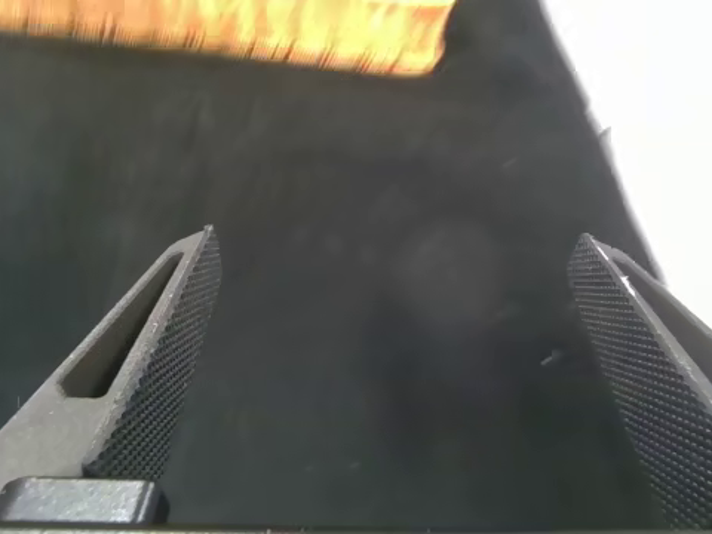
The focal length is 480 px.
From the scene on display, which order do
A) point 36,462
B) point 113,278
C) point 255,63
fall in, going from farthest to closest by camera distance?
point 255,63 > point 113,278 > point 36,462

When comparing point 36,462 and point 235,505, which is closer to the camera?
point 36,462

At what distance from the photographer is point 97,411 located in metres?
0.08

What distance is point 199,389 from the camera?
24.4 cm

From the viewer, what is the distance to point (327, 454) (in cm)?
23.6

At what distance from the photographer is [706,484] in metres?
0.07

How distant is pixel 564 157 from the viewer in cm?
38.1

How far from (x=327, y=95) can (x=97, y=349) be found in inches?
12.90

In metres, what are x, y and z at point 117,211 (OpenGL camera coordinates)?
(-0.145, 0.034, -0.294)

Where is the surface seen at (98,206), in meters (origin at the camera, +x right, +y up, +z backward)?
(-0.157, 0.037, -0.294)

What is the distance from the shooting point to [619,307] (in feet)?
0.34

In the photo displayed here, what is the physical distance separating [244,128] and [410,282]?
16.5 cm

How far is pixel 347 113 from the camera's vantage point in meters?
0.37

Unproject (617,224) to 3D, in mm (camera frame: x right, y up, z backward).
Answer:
(191, 31, -350)

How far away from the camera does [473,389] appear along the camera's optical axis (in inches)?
10.44

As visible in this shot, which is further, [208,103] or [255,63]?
[255,63]

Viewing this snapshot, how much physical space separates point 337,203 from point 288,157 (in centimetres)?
5.1

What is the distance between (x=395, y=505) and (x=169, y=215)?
209mm

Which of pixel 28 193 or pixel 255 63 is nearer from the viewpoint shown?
pixel 28 193

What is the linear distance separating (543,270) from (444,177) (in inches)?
3.78

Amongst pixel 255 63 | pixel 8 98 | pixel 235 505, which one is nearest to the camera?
pixel 235 505

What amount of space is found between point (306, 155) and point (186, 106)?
9.6 cm

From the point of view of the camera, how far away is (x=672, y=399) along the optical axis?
3.34 inches
